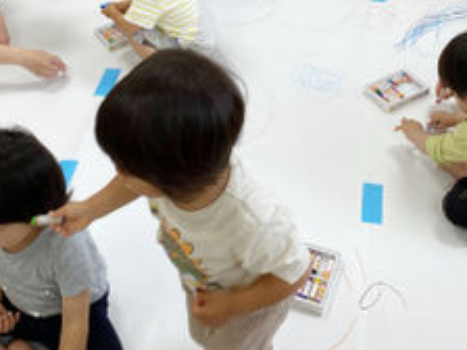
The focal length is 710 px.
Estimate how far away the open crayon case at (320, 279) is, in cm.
161.5
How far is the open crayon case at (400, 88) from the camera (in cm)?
213.7
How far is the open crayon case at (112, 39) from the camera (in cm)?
236.7
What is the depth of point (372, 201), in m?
1.832
